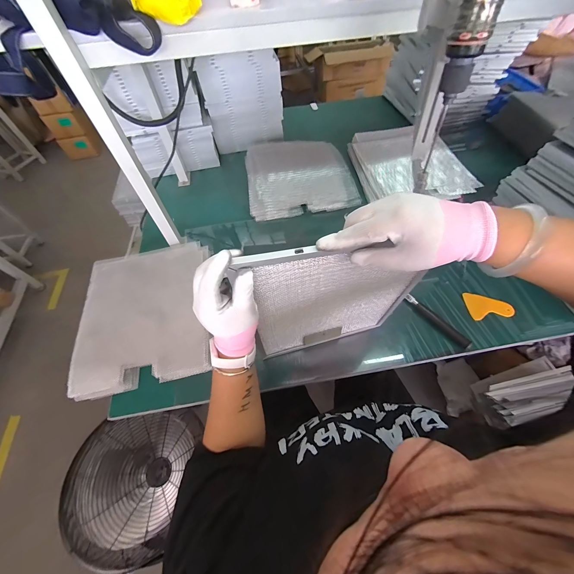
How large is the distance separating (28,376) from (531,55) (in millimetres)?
3040

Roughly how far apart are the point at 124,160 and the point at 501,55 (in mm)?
1187

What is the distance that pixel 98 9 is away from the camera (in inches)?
14.34

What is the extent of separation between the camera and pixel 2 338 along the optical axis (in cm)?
130.1

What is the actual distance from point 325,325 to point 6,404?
1645mm

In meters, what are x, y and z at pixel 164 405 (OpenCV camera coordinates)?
(-0.262, 0.253, 0.550)

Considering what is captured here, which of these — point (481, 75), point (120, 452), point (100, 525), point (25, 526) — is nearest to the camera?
point (100, 525)

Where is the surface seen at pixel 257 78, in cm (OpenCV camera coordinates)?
(-9.4, -65.6, 80.8)

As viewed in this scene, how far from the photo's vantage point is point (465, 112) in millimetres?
1014

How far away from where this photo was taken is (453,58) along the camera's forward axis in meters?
0.259

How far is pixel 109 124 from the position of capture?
0.457m

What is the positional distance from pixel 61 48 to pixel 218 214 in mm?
681

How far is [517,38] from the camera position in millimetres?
811

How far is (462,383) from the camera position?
3.561 ft

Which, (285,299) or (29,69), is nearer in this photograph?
(285,299)

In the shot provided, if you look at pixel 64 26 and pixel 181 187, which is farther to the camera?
pixel 181 187

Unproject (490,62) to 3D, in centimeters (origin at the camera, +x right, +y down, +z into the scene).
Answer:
(68.4, -75.2, 86.3)

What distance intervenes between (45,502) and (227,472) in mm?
1580

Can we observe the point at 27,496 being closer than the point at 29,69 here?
No

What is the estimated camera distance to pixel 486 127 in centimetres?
101.1

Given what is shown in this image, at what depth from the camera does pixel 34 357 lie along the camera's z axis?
1394 mm

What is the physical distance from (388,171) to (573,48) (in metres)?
1.175

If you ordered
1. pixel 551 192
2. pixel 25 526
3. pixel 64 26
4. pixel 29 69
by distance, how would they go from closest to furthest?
pixel 64 26, pixel 29 69, pixel 551 192, pixel 25 526
